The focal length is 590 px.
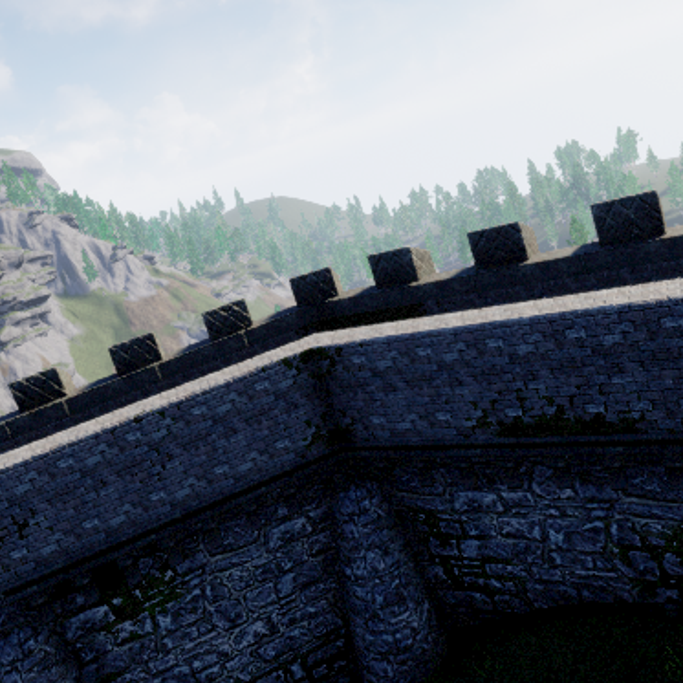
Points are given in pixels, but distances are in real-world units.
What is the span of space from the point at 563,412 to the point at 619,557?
11.8 ft

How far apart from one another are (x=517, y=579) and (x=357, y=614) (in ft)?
12.5

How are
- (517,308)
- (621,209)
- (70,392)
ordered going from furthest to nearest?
(70,392) → (621,209) → (517,308)

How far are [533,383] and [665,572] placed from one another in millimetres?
4711

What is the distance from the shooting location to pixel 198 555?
570 inches

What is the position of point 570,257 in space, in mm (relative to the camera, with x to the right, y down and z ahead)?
(5447, -2080, 14383)

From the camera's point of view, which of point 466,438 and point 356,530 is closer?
point 466,438

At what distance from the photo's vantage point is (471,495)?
14.0 meters

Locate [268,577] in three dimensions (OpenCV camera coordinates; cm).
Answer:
(-187, 577, 1513)

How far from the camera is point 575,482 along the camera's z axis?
41.9 ft

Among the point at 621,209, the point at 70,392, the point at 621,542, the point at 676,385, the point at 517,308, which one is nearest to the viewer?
the point at 676,385

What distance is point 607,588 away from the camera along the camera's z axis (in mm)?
13463

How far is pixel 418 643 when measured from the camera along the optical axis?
577 inches

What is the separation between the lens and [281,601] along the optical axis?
50.4 feet

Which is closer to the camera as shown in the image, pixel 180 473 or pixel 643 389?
pixel 643 389

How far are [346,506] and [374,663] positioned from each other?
363 centimetres

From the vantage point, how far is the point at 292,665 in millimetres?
15779

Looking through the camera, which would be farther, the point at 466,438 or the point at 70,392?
the point at 70,392

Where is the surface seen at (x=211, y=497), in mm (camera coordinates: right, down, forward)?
(-3042, 3532, 13782)

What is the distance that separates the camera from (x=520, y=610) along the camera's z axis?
1470 centimetres

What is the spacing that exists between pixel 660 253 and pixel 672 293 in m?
3.85

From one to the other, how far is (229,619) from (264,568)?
4.87ft

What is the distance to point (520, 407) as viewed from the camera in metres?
12.1
